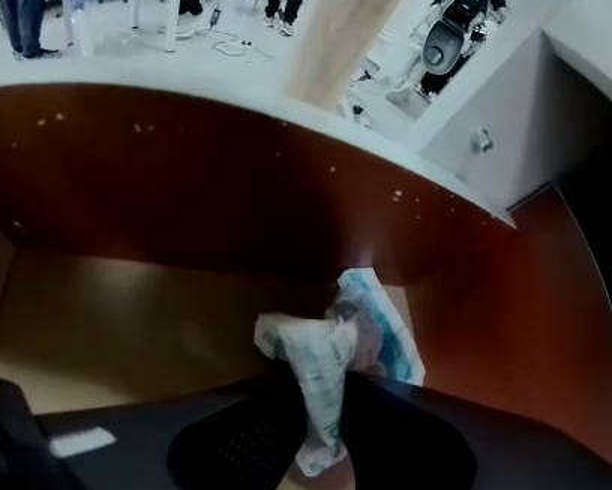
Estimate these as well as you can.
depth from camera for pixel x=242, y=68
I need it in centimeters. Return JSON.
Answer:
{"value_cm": 118.8}
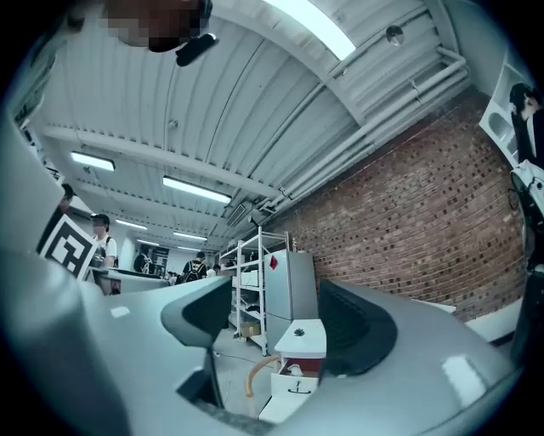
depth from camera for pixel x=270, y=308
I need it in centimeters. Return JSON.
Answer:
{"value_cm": 143.0}
